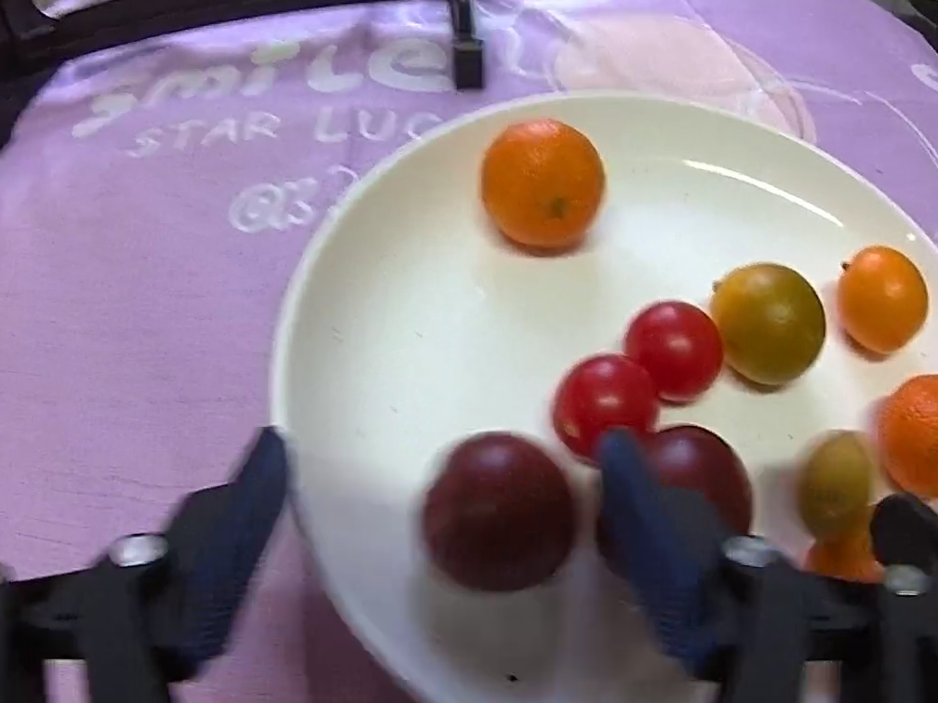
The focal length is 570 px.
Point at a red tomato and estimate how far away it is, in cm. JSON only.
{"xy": [676, 339], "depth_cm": 15.4}
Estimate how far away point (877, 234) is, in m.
0.191
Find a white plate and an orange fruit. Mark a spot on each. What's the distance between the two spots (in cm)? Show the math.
White plate: at (417, 335), depth ≈ 18.7 cm
Orange fruit: at (542, 167), depth ≈ 18.6 cm
Offset across the image ≈ 7.0 cm
Depth offset = 18.7 - 18.6 = 0.1 cm
Distance = √(offset across the image² + depth offset²) = √(7.0² + 0.1²) = 7.0 cm
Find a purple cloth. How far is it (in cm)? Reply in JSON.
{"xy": [30, 351], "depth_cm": 19.3}
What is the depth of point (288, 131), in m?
0.270
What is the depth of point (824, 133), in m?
0.259
